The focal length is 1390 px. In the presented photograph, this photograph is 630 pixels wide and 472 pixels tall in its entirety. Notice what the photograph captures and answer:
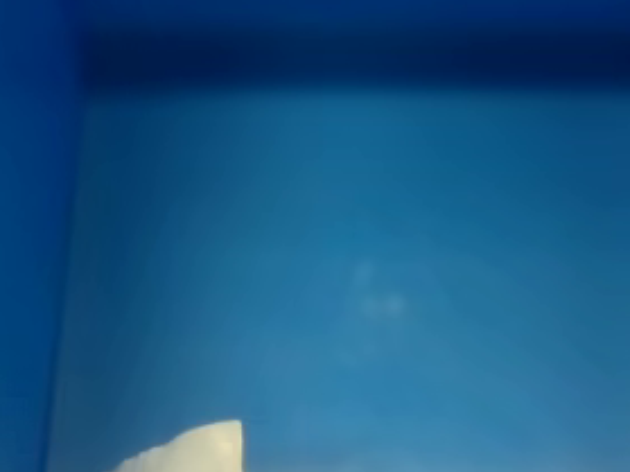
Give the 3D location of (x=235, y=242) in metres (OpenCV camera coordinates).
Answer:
(-0.016, 0.001, 0.285)

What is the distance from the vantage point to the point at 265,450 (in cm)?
26.5

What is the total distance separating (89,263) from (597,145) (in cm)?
10.8

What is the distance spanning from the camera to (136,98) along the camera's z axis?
0.298 m

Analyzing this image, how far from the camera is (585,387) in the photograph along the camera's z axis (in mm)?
269

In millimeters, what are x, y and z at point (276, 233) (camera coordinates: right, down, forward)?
(-8, 0, 285)

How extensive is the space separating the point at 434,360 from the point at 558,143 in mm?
55

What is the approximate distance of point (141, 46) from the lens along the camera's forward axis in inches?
11.69

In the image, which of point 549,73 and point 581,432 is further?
point 549,73

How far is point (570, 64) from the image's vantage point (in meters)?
0.296

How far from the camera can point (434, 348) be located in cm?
27.4

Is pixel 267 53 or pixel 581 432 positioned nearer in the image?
pixel 581 432

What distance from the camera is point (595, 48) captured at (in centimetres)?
29.5

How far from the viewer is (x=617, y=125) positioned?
11.56 inches

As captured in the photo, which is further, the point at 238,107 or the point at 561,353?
the point at 238,107

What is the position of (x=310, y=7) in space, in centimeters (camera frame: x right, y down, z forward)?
(-0.1, -4.6, 28.3)

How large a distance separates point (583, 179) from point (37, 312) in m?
0.114

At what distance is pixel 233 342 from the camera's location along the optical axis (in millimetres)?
275

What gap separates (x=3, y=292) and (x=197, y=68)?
8.3 centimetres

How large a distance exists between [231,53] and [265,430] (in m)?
0.082

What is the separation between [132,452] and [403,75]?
0.098m
